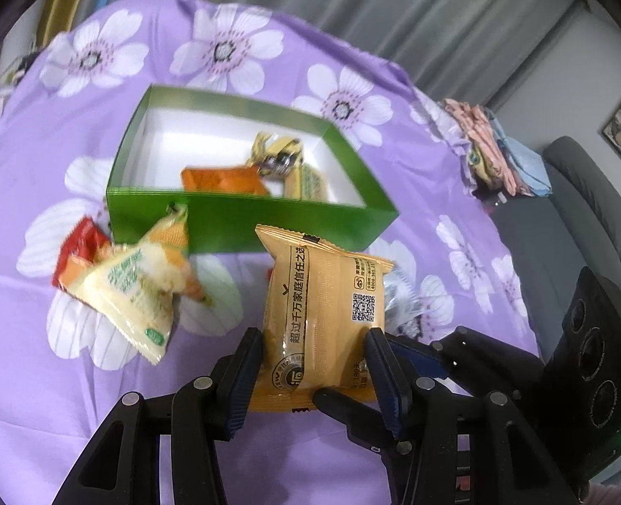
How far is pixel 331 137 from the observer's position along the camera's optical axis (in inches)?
14.03

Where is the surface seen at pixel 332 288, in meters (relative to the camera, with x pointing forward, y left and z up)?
(0.118, -0.010, -0.017)

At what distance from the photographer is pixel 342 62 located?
1.514 feet

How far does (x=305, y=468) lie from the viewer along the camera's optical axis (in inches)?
5.13

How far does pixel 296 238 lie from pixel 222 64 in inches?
18.96

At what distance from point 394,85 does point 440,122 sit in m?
0.164

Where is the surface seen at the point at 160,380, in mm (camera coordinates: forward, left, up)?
(131, 97, -81)

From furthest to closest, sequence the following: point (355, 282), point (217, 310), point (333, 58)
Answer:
point (333, 58) → point (217, 310) → point (355, 282)

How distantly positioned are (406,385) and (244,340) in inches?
2.59

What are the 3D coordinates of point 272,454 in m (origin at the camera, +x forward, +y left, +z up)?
(0.130, 0.026, -0.132)

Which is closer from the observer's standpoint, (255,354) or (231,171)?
(255,354)

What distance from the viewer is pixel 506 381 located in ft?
0.326

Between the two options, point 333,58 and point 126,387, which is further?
point 333,58

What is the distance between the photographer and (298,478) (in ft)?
0.404

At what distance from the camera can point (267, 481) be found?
0.115 metres

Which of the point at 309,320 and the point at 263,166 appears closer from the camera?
the point at 309,320

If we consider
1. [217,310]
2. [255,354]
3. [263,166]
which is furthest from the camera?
[263,166]

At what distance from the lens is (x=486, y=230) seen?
2.196ft

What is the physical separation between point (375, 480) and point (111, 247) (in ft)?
0.890

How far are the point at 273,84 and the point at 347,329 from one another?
52.1 cm

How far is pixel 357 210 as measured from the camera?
0.746 feet

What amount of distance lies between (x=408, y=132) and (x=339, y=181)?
35.9cm

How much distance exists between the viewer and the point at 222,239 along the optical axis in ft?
0.652
